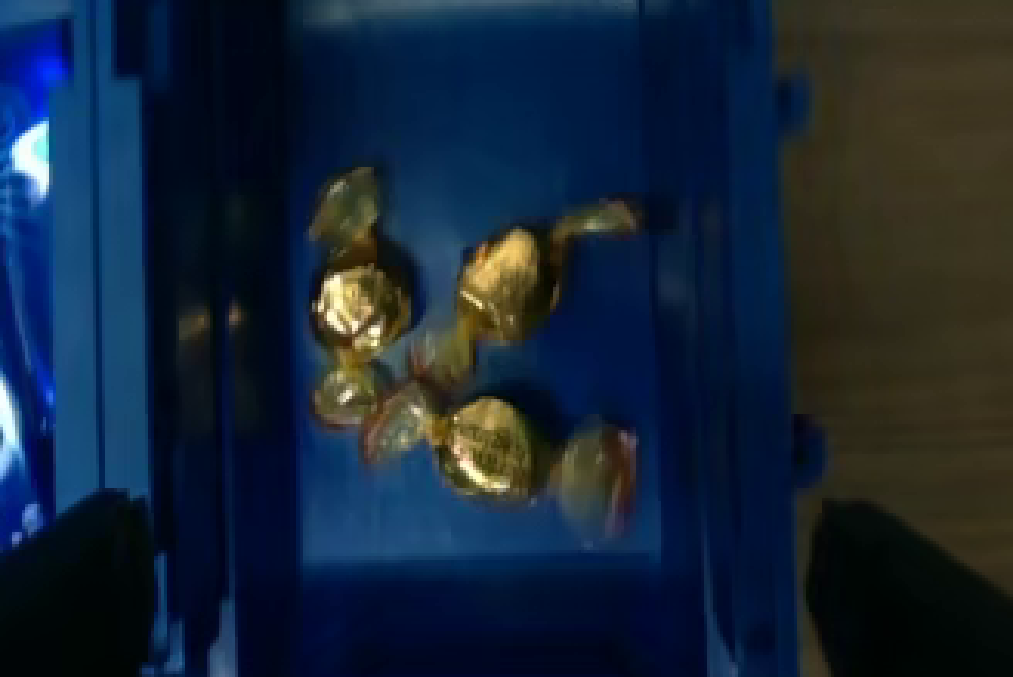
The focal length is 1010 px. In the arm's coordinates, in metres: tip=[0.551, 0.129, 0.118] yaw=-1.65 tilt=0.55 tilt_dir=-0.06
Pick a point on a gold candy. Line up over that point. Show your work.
Gold candy: pixel (594, 483)
Going straight down, the gripper lands at: (508, 359)
Offset right in the image ≈ 0.019 m
Offset up in the image ≈ -0.027 m
Image right, in the arm's axes = (cos(yaw), sin(yaw)) = (cos(-1.65), sin(-1.65)) = (-0.079, -0.997)
Image up, in the arm's axes = (-sin(yaw), cos(yaw)) = (0.997, -0.079)
Move = offset right × image right + offset up × image up = 0.019 × (-0.079, -0.997) + (-0.027) × (0.997, -0.079) = (-0.028, -0.017) m
Goal = tip + move = (0.551, 0.129) + (-0.028, -0.017) = (0.523, 0.112) m
Length of the move = √((-0.028)² + (-0.017)²) = 0.033 m
Lined up before the move (within 0.02 m)? 0.033 ≥ 0.02, so no
